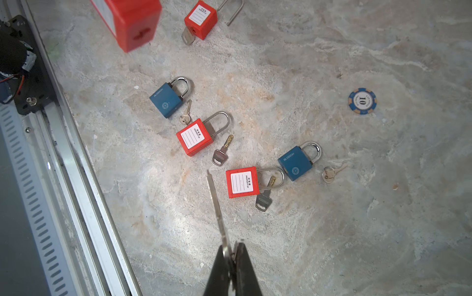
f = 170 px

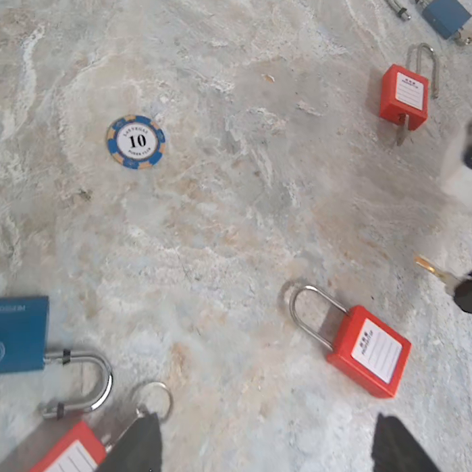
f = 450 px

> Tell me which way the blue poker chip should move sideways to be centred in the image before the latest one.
Left.
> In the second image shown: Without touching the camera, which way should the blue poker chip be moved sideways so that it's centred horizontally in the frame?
Right.
